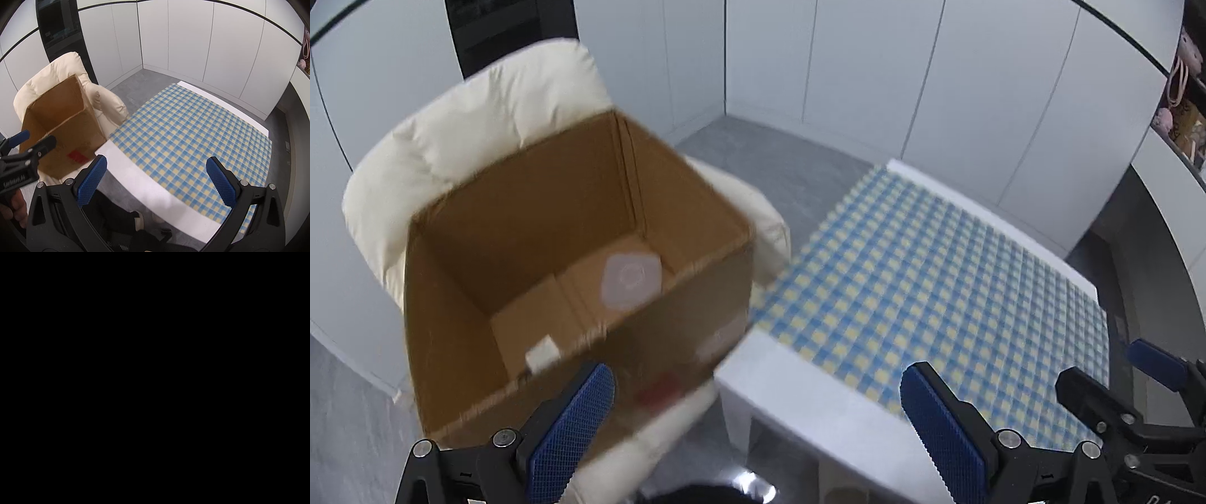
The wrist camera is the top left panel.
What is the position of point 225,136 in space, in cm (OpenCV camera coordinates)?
(26.3, 5.3, 39.4)

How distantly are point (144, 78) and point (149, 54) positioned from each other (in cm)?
34.9

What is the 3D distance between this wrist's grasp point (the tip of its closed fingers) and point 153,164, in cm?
23.8

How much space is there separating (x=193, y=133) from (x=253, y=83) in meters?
1.05

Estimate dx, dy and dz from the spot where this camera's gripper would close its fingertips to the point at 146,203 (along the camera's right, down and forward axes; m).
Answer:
(-0.026, 0.188, 0.146)

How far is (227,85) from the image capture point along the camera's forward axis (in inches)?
42.52

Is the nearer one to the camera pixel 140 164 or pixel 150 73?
pixel 140 164

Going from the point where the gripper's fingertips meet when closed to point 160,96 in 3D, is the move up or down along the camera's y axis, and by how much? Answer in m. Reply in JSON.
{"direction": "up", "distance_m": 0.158}

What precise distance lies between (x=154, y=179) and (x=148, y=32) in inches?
60.54

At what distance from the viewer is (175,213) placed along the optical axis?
0.25 meters

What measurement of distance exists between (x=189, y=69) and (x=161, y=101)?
38.34 inches

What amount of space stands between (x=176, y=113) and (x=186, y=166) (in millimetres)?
217

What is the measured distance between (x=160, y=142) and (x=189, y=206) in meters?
0.23

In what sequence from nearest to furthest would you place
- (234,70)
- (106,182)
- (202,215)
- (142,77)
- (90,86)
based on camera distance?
(202,215) → (90,86) → (106,182) → (234,70) → (142,77)

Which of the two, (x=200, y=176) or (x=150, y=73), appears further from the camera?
(x=150, y=73)

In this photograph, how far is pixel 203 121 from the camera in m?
0.44

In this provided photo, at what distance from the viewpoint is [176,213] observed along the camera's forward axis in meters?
0.25

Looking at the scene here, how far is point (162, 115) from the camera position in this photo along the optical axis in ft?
1.53

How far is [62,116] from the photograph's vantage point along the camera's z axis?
46.3 centimetres

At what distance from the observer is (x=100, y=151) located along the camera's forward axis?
378mm

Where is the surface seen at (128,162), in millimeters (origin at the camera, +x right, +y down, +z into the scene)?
(-85, 126, 354)

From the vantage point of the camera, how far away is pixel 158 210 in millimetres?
261

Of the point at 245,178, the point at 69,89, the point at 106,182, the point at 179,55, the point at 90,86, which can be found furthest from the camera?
the point at 179,55

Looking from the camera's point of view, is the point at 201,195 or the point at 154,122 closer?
the point at 201,195

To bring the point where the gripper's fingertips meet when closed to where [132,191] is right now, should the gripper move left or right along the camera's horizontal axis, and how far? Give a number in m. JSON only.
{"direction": "left", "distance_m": 0.068}

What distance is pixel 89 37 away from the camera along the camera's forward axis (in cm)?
77.7

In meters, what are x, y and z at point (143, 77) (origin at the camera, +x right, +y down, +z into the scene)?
(-0.166, -0.586, 1.500)
